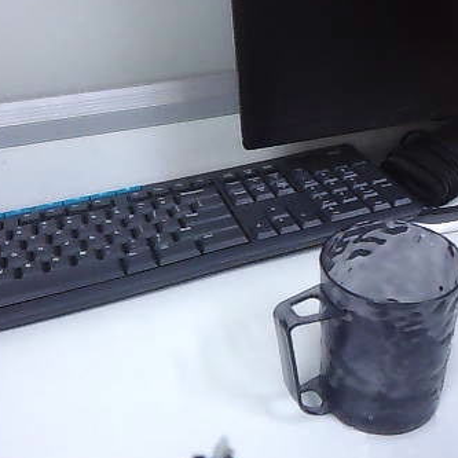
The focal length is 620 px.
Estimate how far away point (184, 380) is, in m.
0.392
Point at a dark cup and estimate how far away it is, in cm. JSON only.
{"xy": [392, 274], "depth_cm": 38.9}
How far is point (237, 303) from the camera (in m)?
0.455
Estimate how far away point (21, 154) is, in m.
0.525
